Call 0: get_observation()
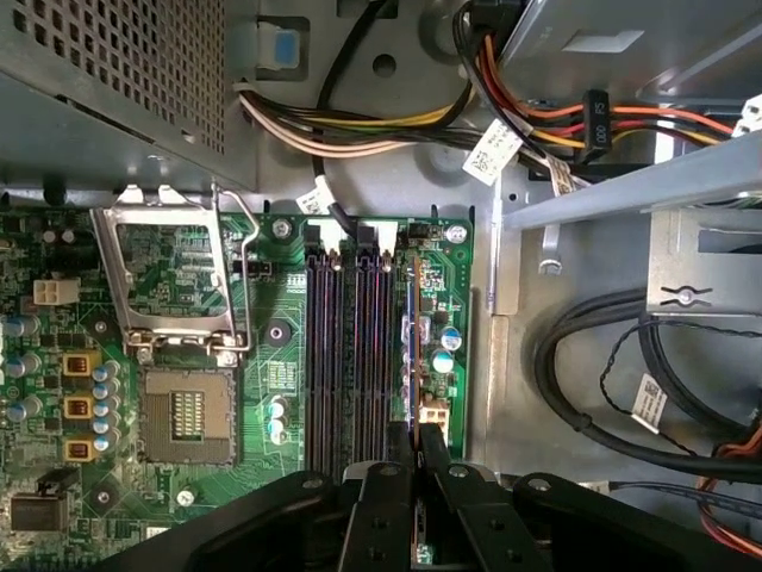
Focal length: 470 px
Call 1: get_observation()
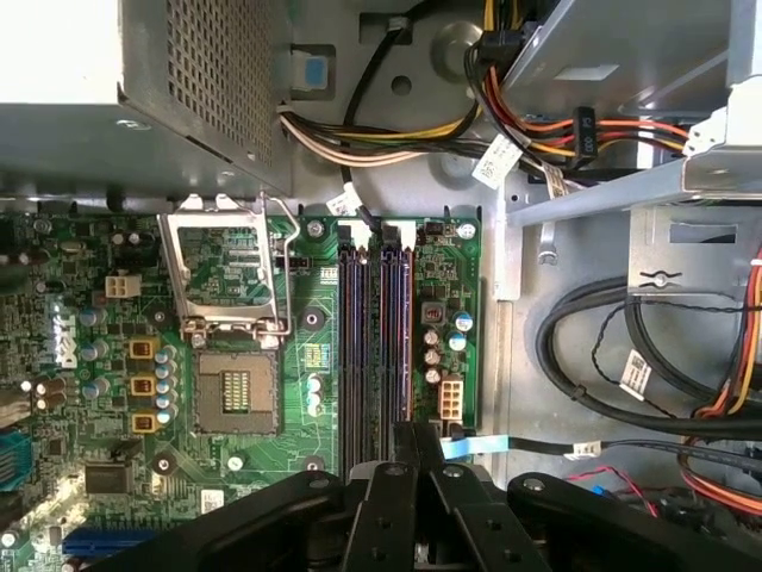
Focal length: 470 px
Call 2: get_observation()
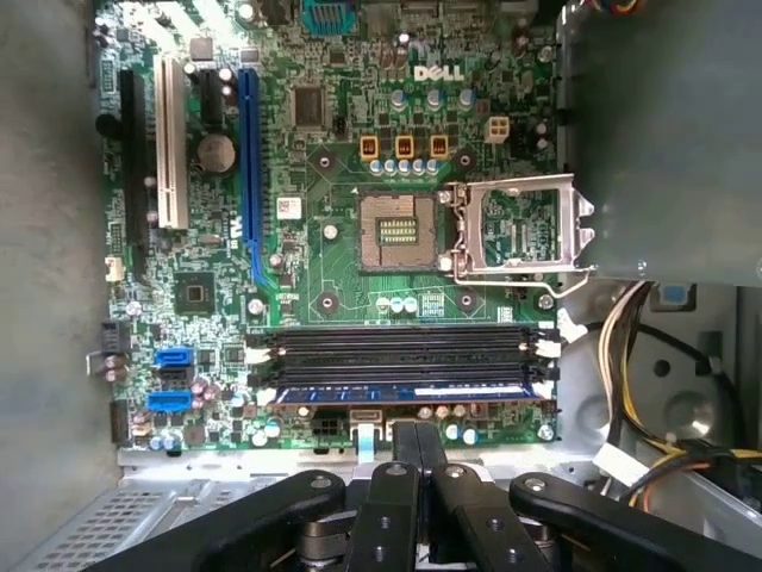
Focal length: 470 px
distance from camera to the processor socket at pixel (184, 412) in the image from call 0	19.9 cm.
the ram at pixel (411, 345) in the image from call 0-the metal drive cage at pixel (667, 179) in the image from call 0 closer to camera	The metal drive cage.
